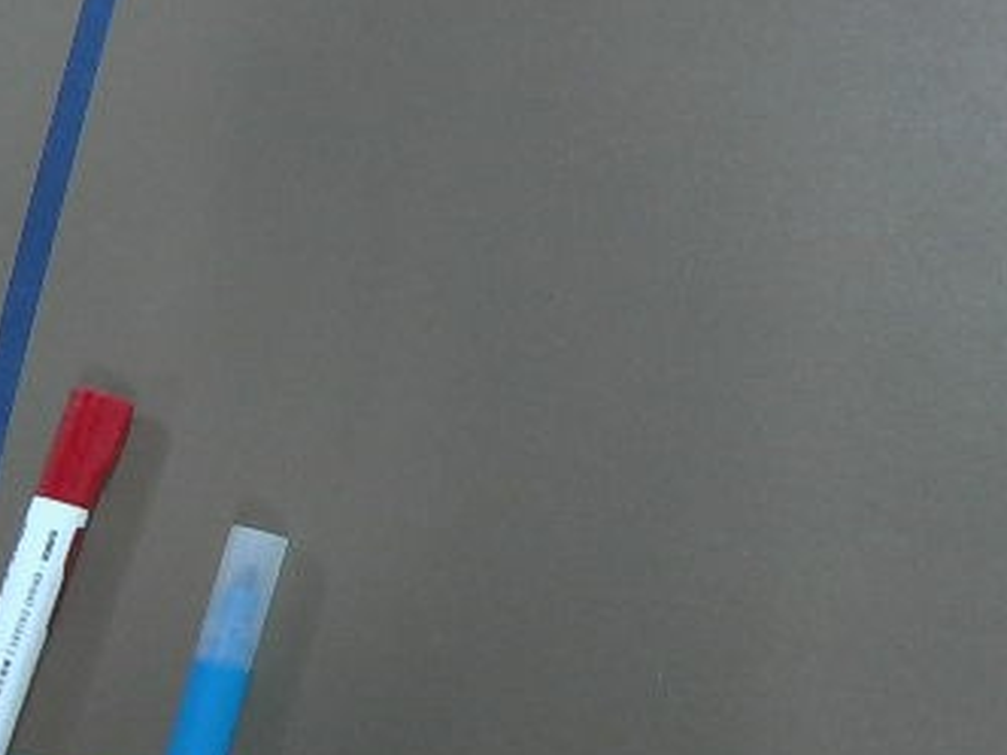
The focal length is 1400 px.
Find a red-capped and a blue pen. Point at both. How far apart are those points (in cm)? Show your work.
Red-capped: pixel (95, 426), depth ≈ 37.8 cm
Blue pen: pixel (238, 614), depth ≈ 36.1 cm
Offset in the image plane ≈ 6.4 cm
Depth offset = 37.8 - 36.1 = 1.7 cm
Straight-line distance = sqrt(offset in the image plane^2 + depth offset^2) = sqrt(6.4^2 + 1.7^2) = 6.6 cm
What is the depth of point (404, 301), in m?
0.39
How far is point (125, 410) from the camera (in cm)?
38.1
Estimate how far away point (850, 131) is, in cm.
38.8
